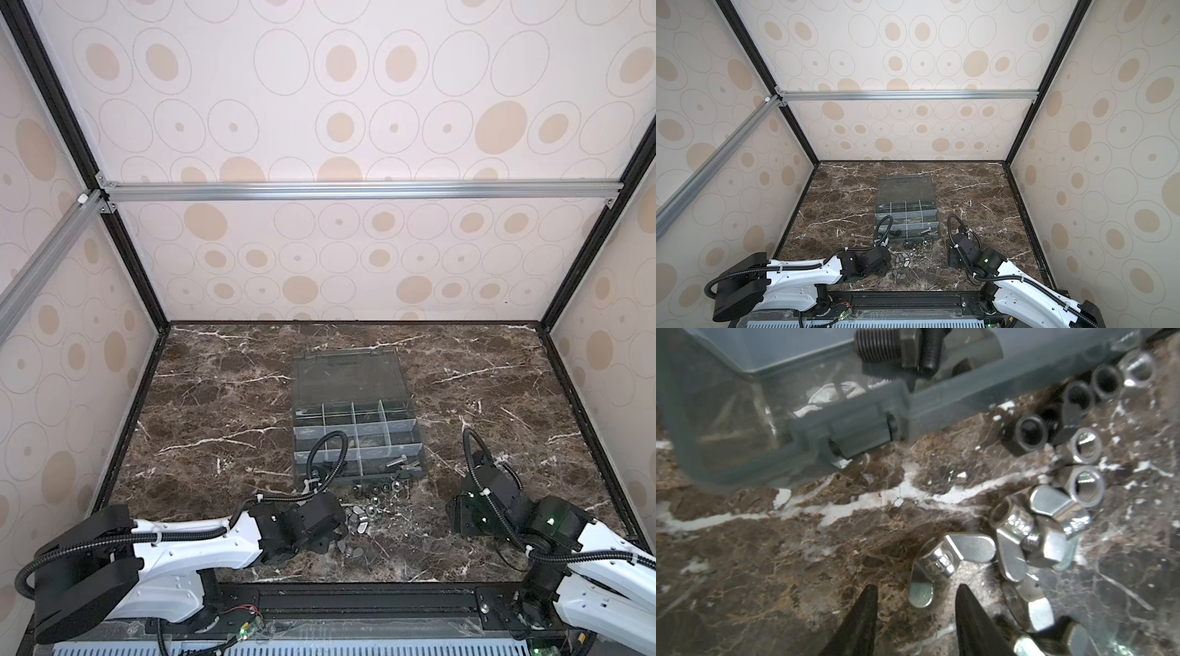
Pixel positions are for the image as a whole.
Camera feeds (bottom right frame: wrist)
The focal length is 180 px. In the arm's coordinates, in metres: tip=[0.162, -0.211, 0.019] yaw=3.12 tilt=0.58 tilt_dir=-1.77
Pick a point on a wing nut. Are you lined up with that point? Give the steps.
Wing nut: at (941, 563)
Where the gripper would land: (913, 591)
Gap right in the picture ≈ 0.014 m
Gap up in the picture ≈ 0.016 m
Picture right, in the arm's axes = (cos(yaw), sin(yaw)) = (cos(3.12), sin(3.12)) = (-1.000, 0.022)
Picture up, in the arm's axes = (-sin(yaw), cos(yaw)) = (-0.022, -1.000)
Move = gap right * picture right + gap up * picture up = 0.014 * (-1.000, 0.022) + 0.016 * (-0.022, -1.000) = (-0.014, -0.016) m
Goal = tip + move = (0.162, -0.211) + (-0.014, -0.016) = (0.148, -0.227) m
Length of the move = sqrt((-0.014)^2 + (-0.016)^2) = 0.021 m
Lined up (within 0.02 m)? 0.021 >= 0.02, so no
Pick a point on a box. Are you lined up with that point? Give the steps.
Box: at (939, 401)
Where the gripper would land: (913, 591)
Gap right in the picture ≈ 0.005 m
Gap up in the picture ≈ 0.077 m
Picture right, in the arm's axes = (cos(yaw), sin(yaw)) = (cos(3.12), sin(3.12)) = (-1.000, 0.022)
Picture up, in the arm's axes = (-sin(yaw), cos(yaw)) = (-0.022, -1.000)
Move = gap right * picture right + gap up * picture up = 0.005 * (-1.000, 0.022) + 0.077 * (-0.022, -1.000) = (-0.007, -0.077) m
Goal = tip + move = (0.162, -0.211) + (-0.007, -0.077) = (0.155, -0.288) m
Length of the move = sqrt((-0.007)^2 + (-0.077)^2) = 0.077 m
Lined up (within 0.02 m)? 0.077 >= 0.02, so no
